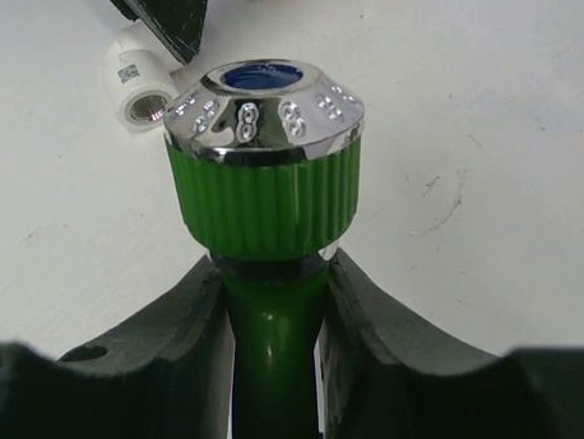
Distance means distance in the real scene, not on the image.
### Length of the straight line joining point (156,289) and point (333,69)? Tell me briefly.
Approximately 16.2 centimeters.

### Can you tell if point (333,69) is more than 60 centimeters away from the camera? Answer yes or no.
No.

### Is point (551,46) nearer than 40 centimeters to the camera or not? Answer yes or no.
Yes.

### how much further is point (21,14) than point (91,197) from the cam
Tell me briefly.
Roughly 5.6 centimeters farther from the camera.

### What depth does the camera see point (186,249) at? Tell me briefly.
26.5 centimeters or so.

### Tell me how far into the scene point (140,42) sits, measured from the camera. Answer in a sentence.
It's 28.0 centimeters away.

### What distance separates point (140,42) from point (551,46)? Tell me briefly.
23.7 centimeters

